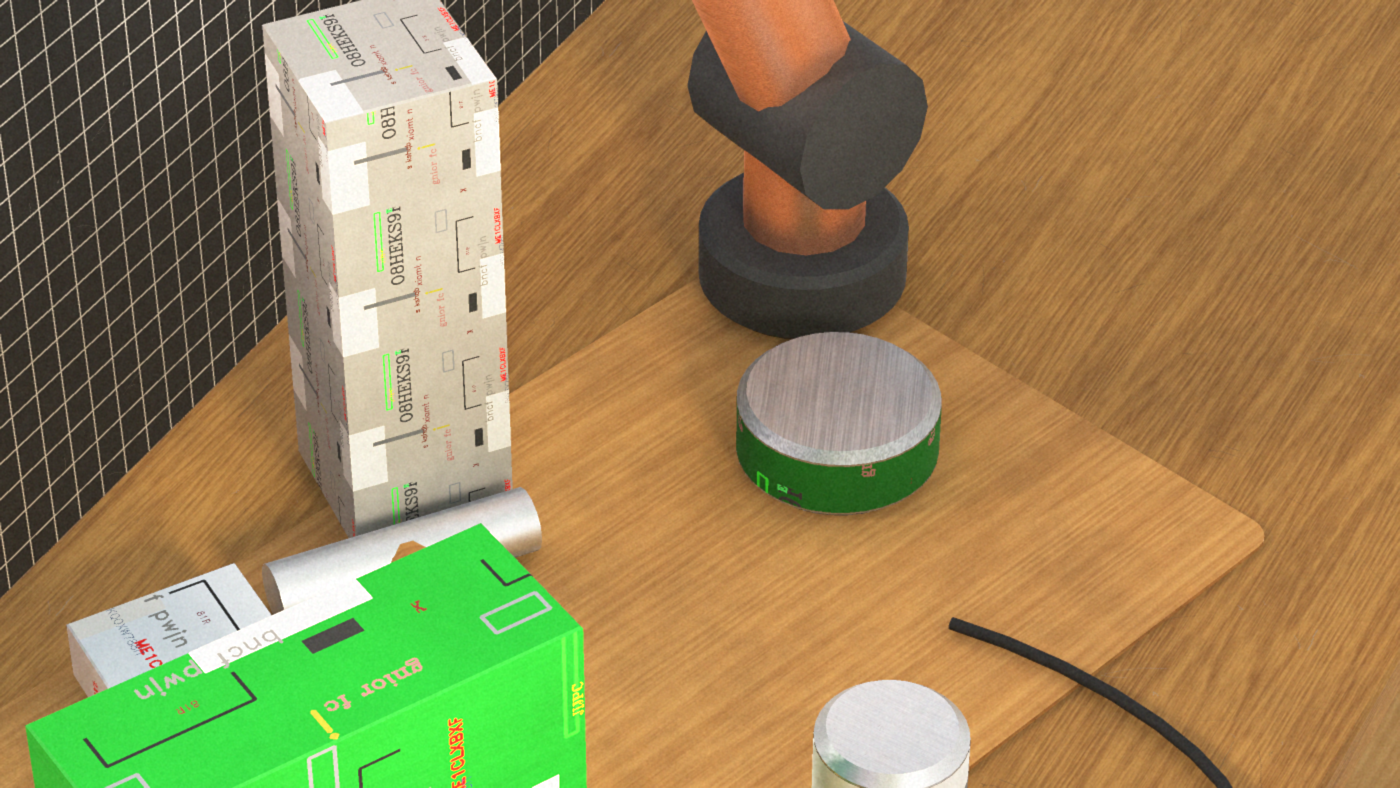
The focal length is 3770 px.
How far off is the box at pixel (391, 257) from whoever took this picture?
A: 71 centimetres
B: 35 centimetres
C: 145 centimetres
C
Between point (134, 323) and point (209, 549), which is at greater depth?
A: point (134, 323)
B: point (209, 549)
A
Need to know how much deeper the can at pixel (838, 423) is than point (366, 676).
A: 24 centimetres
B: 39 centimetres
B
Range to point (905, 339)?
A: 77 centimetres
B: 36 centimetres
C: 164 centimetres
C
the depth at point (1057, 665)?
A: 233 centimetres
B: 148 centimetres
B
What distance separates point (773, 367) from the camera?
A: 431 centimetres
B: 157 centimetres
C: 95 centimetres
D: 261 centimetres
B
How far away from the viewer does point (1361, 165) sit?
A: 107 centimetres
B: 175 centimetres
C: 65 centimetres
B
